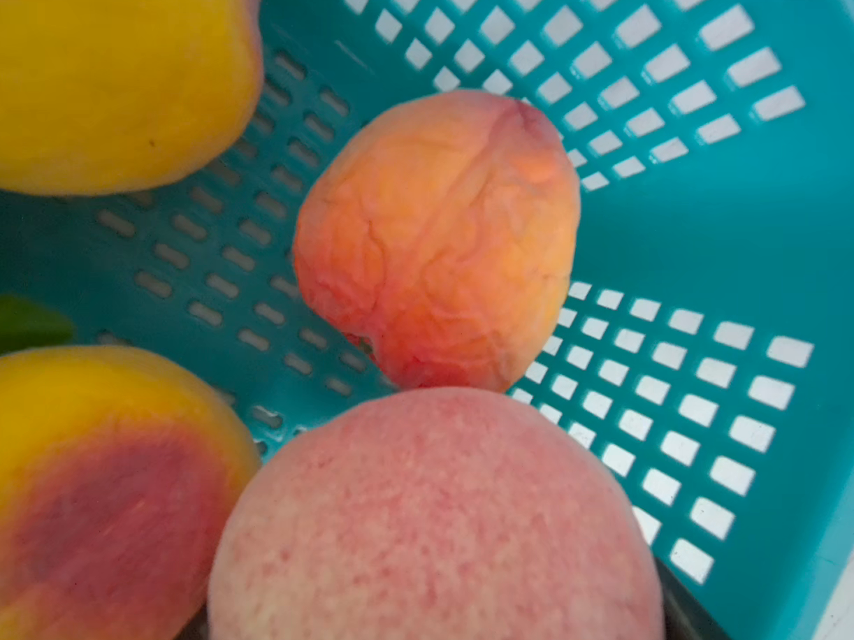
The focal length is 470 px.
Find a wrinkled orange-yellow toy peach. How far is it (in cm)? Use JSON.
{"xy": [441, 209], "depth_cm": 9.0}
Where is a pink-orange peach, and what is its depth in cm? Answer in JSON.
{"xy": [357, 573], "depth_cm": 6.1}
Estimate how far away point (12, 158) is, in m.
0.080
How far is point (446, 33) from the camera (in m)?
0.125
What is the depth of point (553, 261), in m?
0.099
